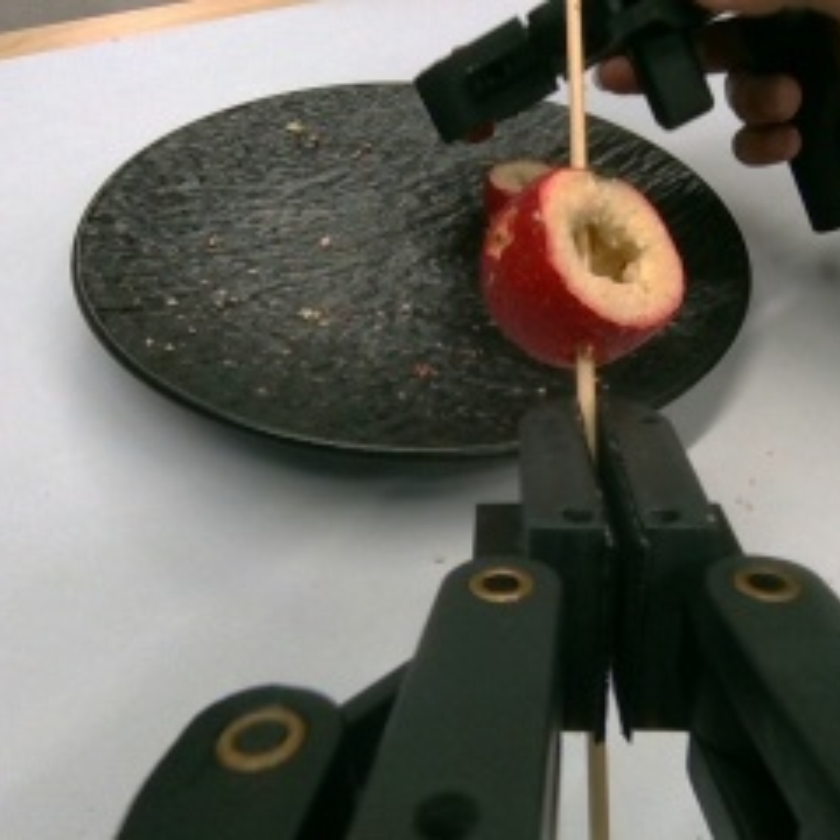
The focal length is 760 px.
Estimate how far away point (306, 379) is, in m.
0.201
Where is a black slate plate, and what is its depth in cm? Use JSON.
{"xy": [278, 246], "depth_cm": 24.7}
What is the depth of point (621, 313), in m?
0.097
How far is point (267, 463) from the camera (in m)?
0.199
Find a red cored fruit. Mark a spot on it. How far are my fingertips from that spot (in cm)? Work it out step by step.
Where the fingertips would meet: pixel (576, 470), depth ≈ 11.4 cm
Red cored fruit: pixel (579, 260), depth ≈ 9.6 cm
Forward = object depth − fingertip depth = 9.6 − 11.4 = -1.8 cm
Right of the fingertips ≈ -0.1 cm
Down from the fingertips ≈ -2.8 cm
Straight-line distance = √(forward² + right² + down²) = √((-1.8)² + (-0.1)² + (-2.8)²) = 3.3 cm
